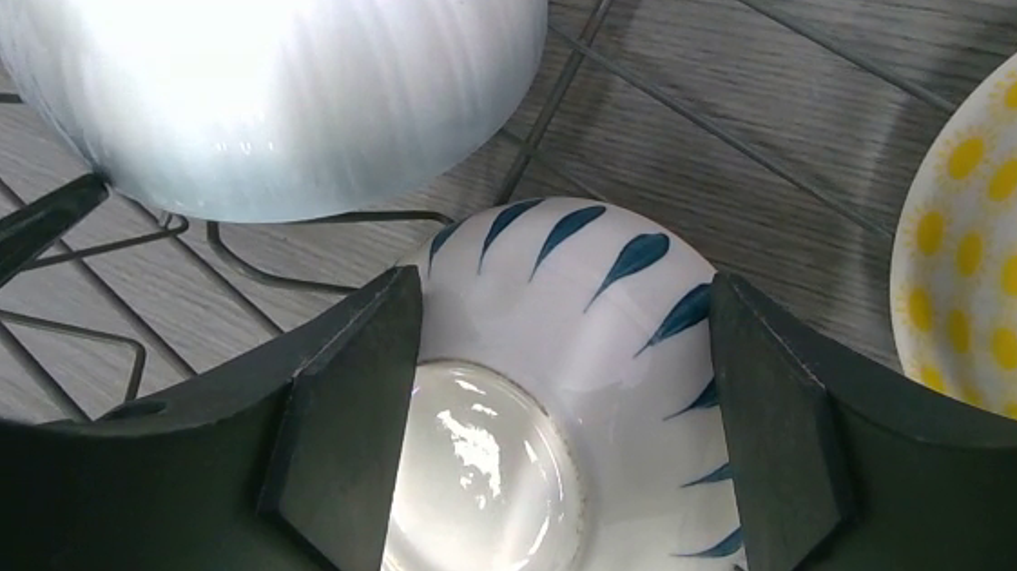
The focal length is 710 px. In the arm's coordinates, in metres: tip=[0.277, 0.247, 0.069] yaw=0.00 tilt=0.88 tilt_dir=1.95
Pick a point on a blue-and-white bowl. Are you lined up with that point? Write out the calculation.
Blue-and-white bowl: at (542, 446)
Going straight down, the gripper lands at: (565, 293)
Error right in the image ≈ 0.008 m (measured parallel to the ground, though from here the point appears left of the landing spot)
Error up in the image ≈ -0.022 m
Image right, in the arm's axes = (cos(yaw), sin(yaw)) = (cos(0.00), sin(0.00)) = (1.000, 0.000)
Image up, in the arm's axes = (-sin(yaw), cos(yaw)) = (0.000, 1.000)
Move = error right × image right + error up × image up = 0.008 × (1.000, 0.000) + (-0.022) × (0.000, 1.000) = (0.008, -0.022) m
Goal = tip + move = (0.277, 0.247) + (0.008, -0.022) = (0.285, 0.225) m
Distance to move = √(0.008² + (-0.022)²) = 0.023 m
Lined up (within 0.02 m)? 0.023 ≥ 0.02, so no
